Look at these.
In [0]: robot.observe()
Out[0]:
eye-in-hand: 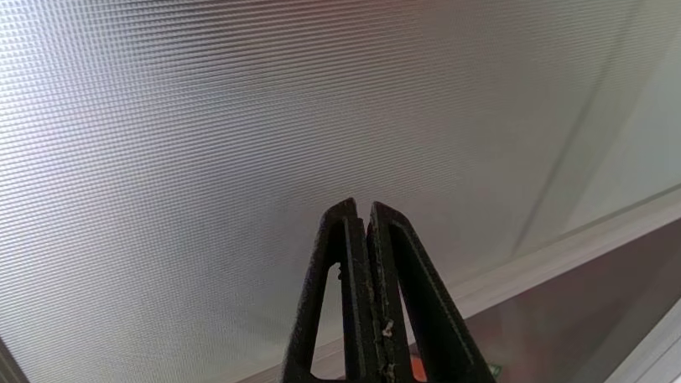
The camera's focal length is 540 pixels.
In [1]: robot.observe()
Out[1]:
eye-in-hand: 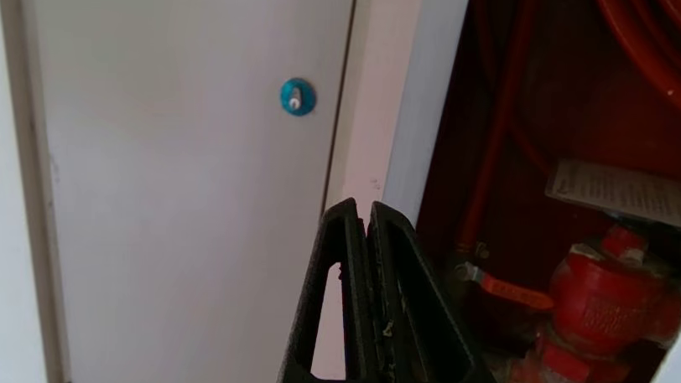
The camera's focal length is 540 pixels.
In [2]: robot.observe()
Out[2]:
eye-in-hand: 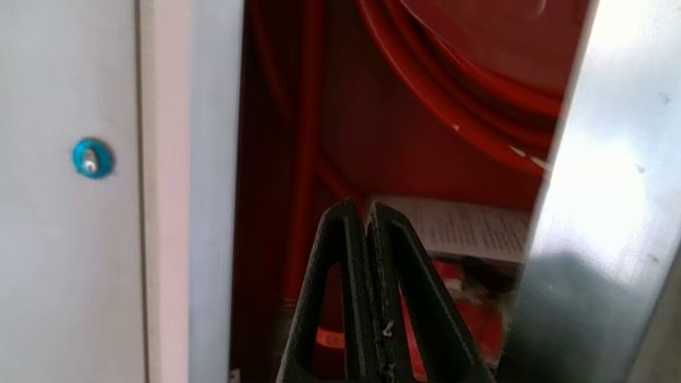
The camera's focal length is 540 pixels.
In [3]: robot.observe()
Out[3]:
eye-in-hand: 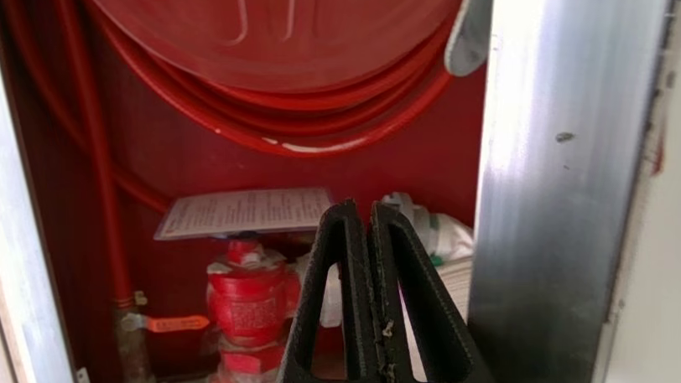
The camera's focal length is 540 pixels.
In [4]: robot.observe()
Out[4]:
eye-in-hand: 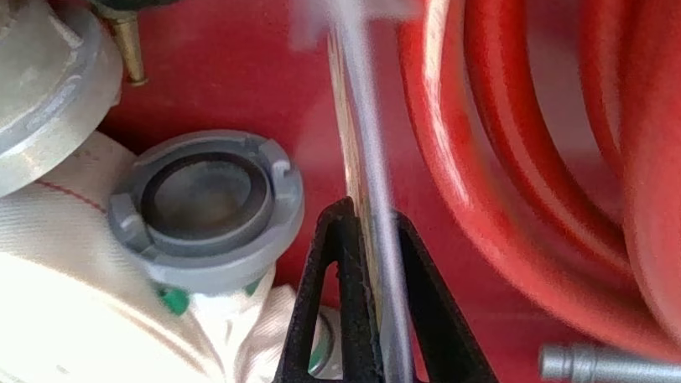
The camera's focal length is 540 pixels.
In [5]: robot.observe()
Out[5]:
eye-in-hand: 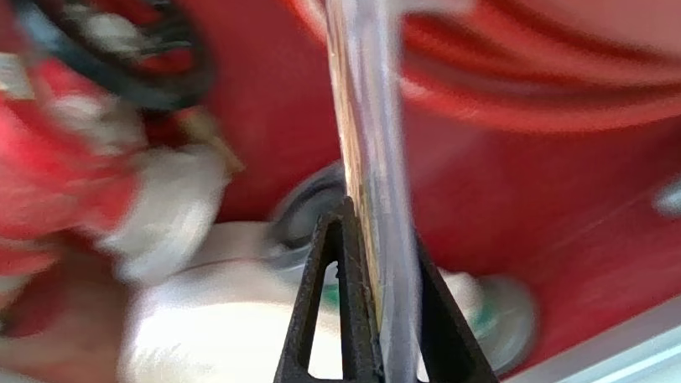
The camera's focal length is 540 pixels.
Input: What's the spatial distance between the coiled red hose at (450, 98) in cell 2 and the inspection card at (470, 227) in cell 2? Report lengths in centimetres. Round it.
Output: 13
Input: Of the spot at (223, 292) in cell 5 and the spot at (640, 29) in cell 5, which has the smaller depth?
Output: spot at (640, 29) in cell 5
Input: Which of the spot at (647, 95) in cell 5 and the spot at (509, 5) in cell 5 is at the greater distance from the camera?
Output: spot at (647, 95) in cell 5
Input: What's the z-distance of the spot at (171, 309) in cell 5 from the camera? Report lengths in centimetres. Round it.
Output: 40
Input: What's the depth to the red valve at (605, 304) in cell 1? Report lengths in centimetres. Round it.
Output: 54
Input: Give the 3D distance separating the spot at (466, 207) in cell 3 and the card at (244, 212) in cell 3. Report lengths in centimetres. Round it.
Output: 33
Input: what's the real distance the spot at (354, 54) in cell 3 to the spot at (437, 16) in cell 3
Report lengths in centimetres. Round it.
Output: 9
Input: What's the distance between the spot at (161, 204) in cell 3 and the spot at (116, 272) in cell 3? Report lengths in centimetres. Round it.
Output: 11
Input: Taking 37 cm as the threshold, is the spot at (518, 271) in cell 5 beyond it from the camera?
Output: yes
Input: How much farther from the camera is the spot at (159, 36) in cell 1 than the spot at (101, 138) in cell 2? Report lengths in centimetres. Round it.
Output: 14
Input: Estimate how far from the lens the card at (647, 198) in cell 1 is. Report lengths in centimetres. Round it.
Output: 53
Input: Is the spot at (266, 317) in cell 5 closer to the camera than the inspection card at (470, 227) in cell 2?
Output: yes
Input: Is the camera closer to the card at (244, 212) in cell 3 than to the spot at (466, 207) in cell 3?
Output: yes
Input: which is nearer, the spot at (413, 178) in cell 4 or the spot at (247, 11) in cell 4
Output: spot at (247, 11) in cell 4
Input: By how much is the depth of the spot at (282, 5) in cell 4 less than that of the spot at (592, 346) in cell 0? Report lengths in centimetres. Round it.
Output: 36
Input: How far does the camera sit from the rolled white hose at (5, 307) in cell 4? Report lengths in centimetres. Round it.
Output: 29
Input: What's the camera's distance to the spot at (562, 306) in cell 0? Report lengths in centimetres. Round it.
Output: 60
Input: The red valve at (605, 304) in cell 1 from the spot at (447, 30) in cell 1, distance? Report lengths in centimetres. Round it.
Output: 31
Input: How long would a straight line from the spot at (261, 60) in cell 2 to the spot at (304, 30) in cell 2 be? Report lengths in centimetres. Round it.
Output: 6
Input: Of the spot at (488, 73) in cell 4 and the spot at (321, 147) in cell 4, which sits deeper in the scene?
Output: spot at (321, 147) in cell 4
